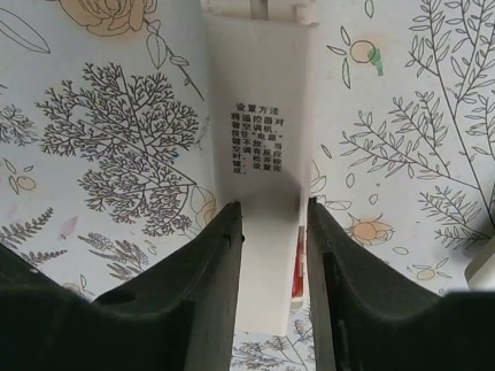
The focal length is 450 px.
<question>By how much, and which way, is the slim white remote control at pixel <255, 102> off to the side of the gripper?</question>
<answer>Probably 0.5cm left.</answer>
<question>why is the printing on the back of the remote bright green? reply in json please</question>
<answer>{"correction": "the printing isn't bright green, it's dark or black"}</answer>
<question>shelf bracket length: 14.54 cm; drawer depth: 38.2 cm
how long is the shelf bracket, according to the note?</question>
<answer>14.54 cm</answer>
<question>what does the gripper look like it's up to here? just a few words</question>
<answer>handling a white remote control</answer>
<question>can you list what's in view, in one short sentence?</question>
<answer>there's a white remote lying face down, a cloth or surface with a plant and flower pattern, and two dark gripper fingers.</answer>
